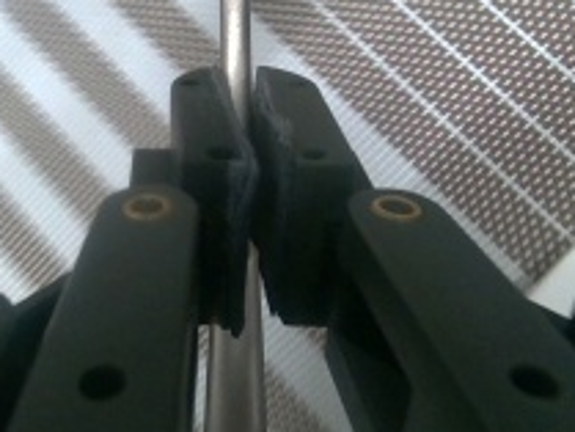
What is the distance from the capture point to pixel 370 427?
0.079 metres

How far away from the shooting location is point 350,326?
0.281 feet

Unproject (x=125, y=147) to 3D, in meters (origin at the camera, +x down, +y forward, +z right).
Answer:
(-0.017, 0.144, -0.040)

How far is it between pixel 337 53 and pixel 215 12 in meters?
0.031

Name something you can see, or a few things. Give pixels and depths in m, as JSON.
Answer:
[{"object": "placemat", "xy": [466, 23], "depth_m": 0.138}, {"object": "fork", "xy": [237, 12], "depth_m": 0.120}]

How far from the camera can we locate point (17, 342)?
6.3 cm

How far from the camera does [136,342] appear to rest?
58 millimetres

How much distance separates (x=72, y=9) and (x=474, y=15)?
0.097m

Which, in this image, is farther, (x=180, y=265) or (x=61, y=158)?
(x=61, y=158)

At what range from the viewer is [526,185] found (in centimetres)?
13.7

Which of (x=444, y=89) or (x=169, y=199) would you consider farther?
(x=444, y=89)

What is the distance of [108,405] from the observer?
51 millimetres

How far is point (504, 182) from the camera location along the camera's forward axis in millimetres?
137

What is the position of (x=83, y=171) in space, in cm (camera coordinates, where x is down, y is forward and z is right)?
(-1.1, 14.5, -5.1)

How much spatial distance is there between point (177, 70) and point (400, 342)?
0.321 ft

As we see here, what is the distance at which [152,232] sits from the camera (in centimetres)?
7.4

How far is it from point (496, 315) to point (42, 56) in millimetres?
127

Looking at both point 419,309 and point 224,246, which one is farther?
point 224,246
